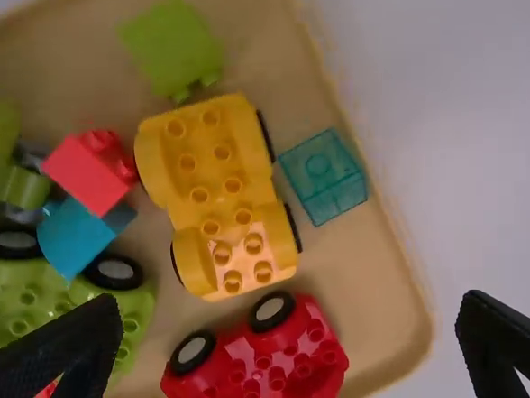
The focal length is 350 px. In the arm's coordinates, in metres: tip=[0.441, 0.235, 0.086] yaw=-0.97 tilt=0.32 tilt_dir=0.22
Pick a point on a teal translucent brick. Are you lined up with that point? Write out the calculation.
Teal translucent brick: pixel (325, 175)
Where the gripper would land: (271, 235)
Gap right in the image ~ 0.030 m
Gap up in the image ~ 0.024 m
Image right, in the arm's axes = (cos(yaw), sin(yaw)) = (cos(-0.97), sin(-0.97)) = (0.565, -0.825)
Image up, in the arm's axes = (-sin(yaw), cos(yaw)) = (0.825, 0.565)
Move = gap right * image right + gap up * image up = 0.030 * (0.565, -0.825) + 0.024 * (0.825, 0.565) = (0.037, -0.011) m
Goal = tip + move = (0.441, 0.235) + (0.037, -0.011) = (0.478, 0.224) m
Distance to move = sqrt(0.037**2 + (-0.011)**2) = 0.039 m
Lined up (within 0.02 m)? 0.039 >= 0.02, so no
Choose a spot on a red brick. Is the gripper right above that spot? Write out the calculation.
Red brick: pixel (87, 170)
Where the gripper would land: (271, 235)
Gap right in the image ~ -0.077 m
Gap up in the image ~ 0.032 m
Image right, in the arm's axes = (cos(yaw), sin(yaw)) = (cos(-0.97), sin(-0.97)) = (0.565, -0.825)
Image up, in the arm's axes = (-sin(yaw), cos(yaw)) = (0.825, 0.565)
Move = gap right * image right + gap up * image up = -0.077 * (0.565, -0.825) + 0.032 * (0.825, 0.565) = (-0.017, 0.082) m
Goal = tip + move = (0.441, 0.235) + (-0.017, 0.082) = (0.424, 0.317) m
Distance to move = sqrt((-0.017)**2 + 0.082**2) = 0.084 m
Lined up (within 0.02 m)? 0.084 >= 0.02, so no
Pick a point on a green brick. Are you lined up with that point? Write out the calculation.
Green brick: pixel (174, 44)
Where the gripper would land: (271, 235)
Gap right in the image ~ -0.041 m
Gap up in the image ~ 0.086 m
Image right, in the arm's axes = (cos(yaw), sin(yaw)) = (cos(-0.97), sin(-0.97)) = (0.565, -0.825)
Image up, in the arm's axes = (-sin(yaw), cos(yaw)) = (0.825, 0.565)
Move = gap right * image right + gap up * image up = -0.041 * (0.565, -0.825) + 0.086 * (0.825, 0.565) = (0.048, 0.082) m
Goal = tip + move = (0.441, 0.235) + (0.048, 0.082) = (0.489, 0.317) m
Distance to move = sqrt(0.048**2 + 0.082**2) = 0.095 m
Lined up (within 0.02 m)? 0.095 >= 0.02, so no
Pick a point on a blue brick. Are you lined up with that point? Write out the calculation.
Blue brick: pixel (78, 236)
Where the gripper would land: (271, 235)
Gap right in the image ~ -0.084 m
Gap up in the image ~ 0.003 m
Image right, in the arm's axes = (cos(yaw), sin(yaw)) = (cos(-0.97), sin(-0.97)) = (0.565, -0.825)
Image up, in the arm's axes = (-sin(yaw), cos(yaw)) = (0.825, 0.565)
Move = gap right * image right + gap up * image up = -0.084 * (0.565, -0.825) + 0.003 * (0.825, 0.565) = (-0.045, 0.071) m
Goal = tip + move = (0.441, 0.235) + (-0.045, 0.071) = (0.396, 0.306) m
Distance to move = sqrt((-0.045)**2 + 0.071**2) = 0.084 m
Lined up (within 0.02 m)? 0.084 >= 0.02, so no
